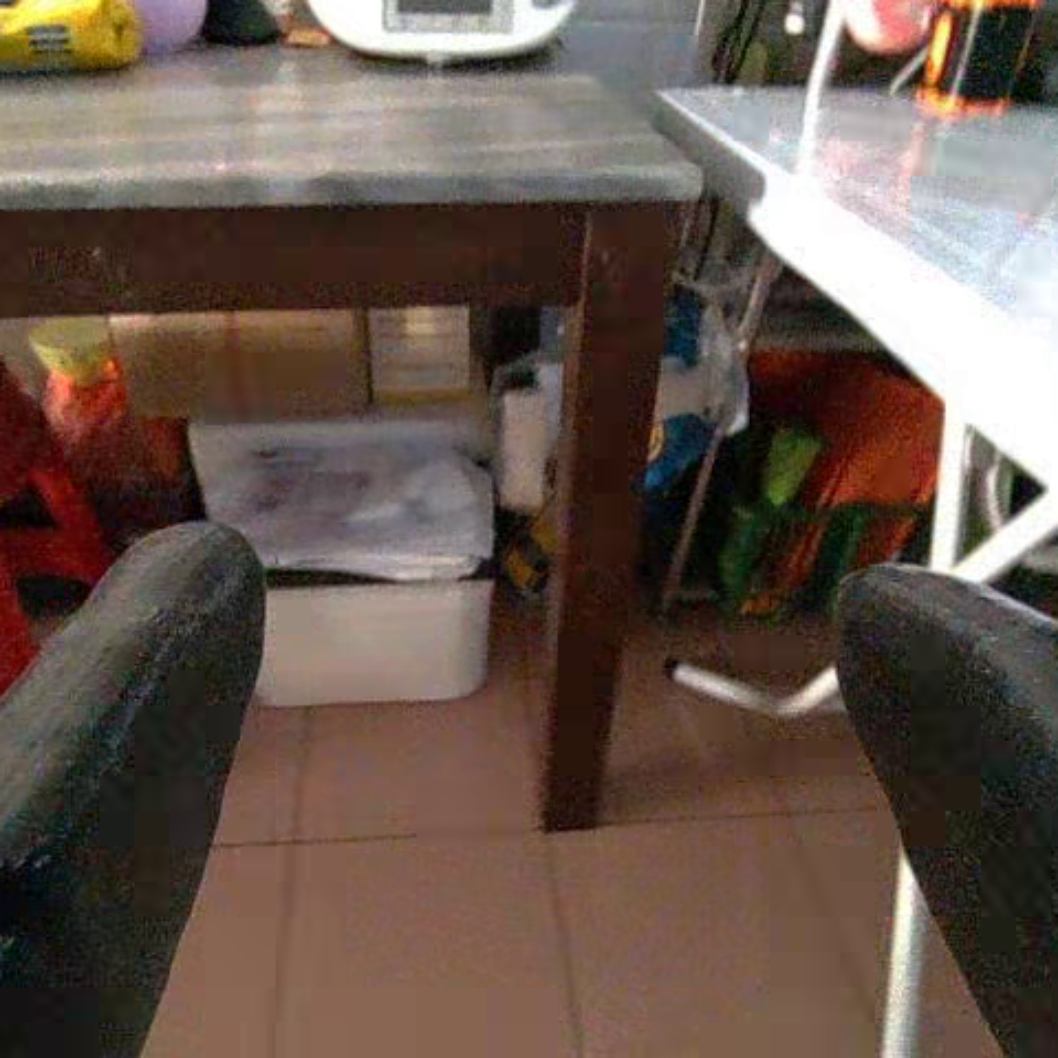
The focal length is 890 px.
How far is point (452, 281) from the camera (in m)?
0.593
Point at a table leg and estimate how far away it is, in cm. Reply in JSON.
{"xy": [631, 241], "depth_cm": 57.6}
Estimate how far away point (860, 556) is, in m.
1.150
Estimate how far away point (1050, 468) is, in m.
0.328
